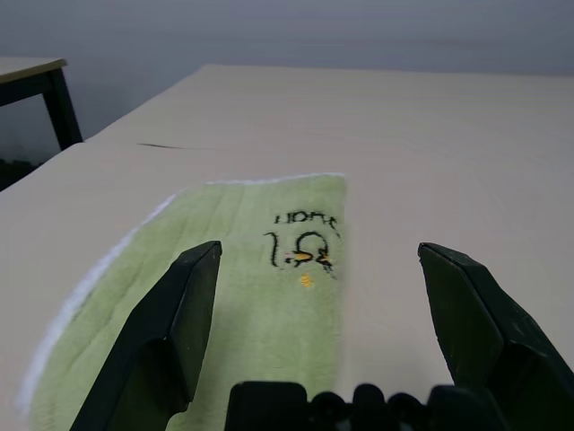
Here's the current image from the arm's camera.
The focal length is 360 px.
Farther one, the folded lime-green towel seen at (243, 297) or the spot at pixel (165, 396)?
The folded lime-green towel seen at (243, 297)
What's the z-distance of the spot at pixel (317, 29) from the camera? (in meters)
About 0.940 m
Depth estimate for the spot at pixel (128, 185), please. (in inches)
About 13.5 in
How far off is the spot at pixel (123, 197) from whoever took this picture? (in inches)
About 12.6 in
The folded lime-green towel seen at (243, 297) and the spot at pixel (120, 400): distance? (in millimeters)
About 111 mm
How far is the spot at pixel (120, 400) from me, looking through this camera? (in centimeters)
About 6.2 cm
